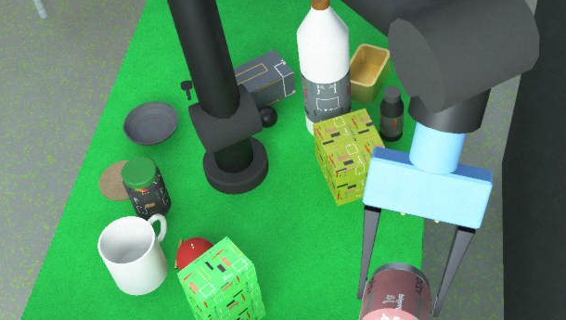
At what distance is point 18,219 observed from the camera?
92.54 inches

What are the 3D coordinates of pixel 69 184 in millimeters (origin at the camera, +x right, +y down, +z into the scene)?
(-670, 76, 2415)

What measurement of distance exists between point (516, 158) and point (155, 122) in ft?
3.215

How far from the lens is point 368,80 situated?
152.8 cm

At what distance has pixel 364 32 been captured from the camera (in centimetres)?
161.6

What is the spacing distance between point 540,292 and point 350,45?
2.051ft

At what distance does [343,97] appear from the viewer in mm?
1372

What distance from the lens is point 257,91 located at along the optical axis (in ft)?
4.807

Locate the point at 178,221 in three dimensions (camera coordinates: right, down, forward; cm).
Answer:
(-18.6, 10.9, 136.7)

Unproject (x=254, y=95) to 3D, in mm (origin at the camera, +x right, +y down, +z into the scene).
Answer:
(-54, -124, 1468)

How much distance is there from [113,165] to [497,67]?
3.130ft

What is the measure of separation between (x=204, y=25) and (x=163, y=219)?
1.142 ft

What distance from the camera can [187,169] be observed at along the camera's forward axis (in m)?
1.437

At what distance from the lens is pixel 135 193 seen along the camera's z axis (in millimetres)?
1300

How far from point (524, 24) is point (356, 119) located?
2.314 feet

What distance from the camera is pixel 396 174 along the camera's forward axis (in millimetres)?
736

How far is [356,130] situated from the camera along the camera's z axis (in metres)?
1.328

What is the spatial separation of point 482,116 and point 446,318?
1.426 m
